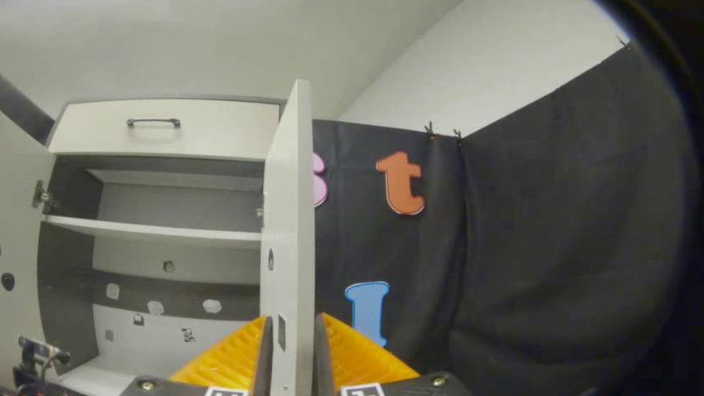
Input: How far away from the viewer does the handle at 153,122 sit?
Output: approximately 0.392m
Input: Where along the depth axis is the spot at pixel 245,60, counting from the camera?
Output: approximately 1.758m
Input: What's the camera depth reading for the spot at pixel 317,131?
Output: approximately 0.986m
Input: The spot at pixel 324,17 is how far from the camera?
Output: approximately 1.464m
Input: the spot at pixel 400,108 further than 0.8m from cam
Output: yes
